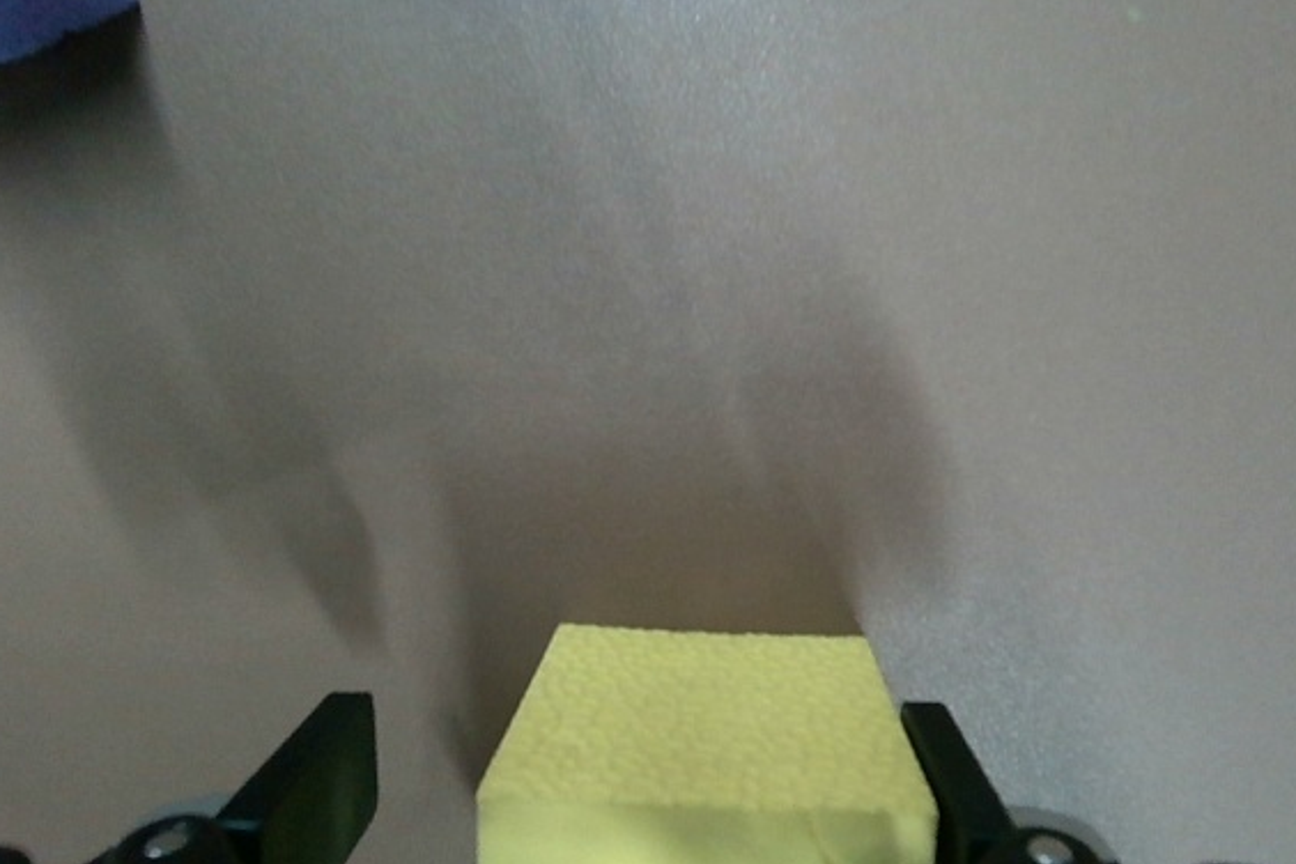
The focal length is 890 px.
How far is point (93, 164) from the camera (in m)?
0.165
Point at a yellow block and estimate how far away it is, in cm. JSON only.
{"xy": [715, 791], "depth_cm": 11.8}
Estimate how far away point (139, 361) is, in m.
0.170
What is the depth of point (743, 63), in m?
0.159
